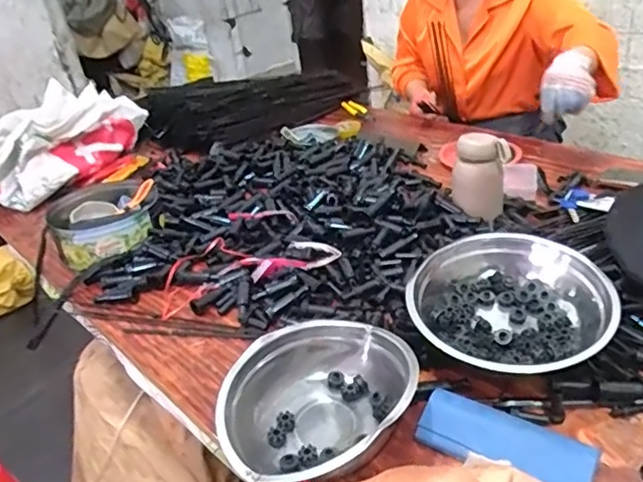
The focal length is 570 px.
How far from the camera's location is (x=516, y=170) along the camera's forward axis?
1057mm

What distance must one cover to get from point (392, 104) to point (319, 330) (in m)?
1.832

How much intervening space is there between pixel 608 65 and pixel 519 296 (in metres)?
0.751

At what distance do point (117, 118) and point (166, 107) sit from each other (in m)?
0.126

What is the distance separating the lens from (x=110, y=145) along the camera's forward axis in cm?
132.2

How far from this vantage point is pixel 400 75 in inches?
65.23

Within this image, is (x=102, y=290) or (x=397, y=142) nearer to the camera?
(x=102, y=290)

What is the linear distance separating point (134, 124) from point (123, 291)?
0.635m

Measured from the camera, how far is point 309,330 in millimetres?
647

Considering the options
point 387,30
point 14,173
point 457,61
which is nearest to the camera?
point 14,173

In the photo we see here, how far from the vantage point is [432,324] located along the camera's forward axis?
2.142 feet

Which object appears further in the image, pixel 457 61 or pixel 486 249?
pixel 457 61

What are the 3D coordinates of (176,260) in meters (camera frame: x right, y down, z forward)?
(-0.232, 0.031, 0.921)

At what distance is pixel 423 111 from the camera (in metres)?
1.440

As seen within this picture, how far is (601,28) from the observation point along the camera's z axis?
1176 millimetres

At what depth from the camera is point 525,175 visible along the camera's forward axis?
1.026m

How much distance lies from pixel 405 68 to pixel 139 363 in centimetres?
120.1

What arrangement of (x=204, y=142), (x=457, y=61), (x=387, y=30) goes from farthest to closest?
1. (x=387, y=30)
2. (x=457, y=61)
3. (x=204, y=142)

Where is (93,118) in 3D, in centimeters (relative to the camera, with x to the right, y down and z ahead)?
(-50.2, -26.9, 127.5)

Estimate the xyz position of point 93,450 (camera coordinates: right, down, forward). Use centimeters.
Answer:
(-41.0, 37.7, 104.1)

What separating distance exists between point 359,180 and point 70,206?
0.529 m

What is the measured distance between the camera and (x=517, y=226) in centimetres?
88.1
